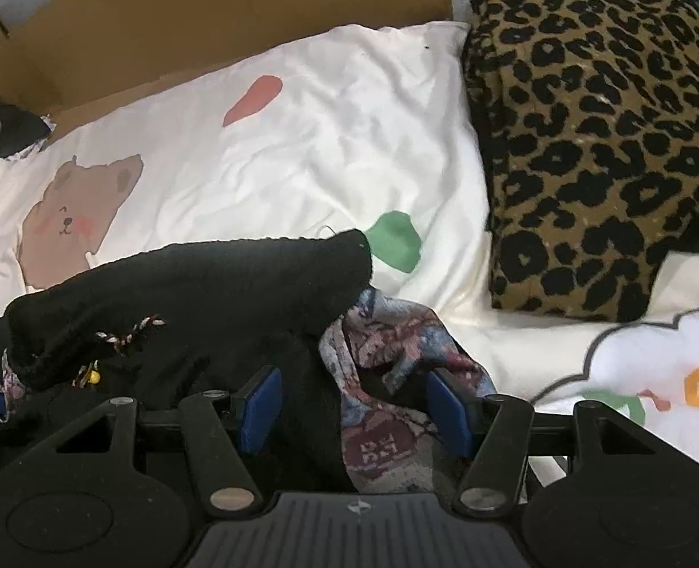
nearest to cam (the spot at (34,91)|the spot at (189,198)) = spot at (189,198)
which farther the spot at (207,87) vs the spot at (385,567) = spot at (207,87)
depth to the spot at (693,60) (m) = 0.187
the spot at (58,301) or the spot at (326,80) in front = spot at (58,301)
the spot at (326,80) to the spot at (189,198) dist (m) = 0.164
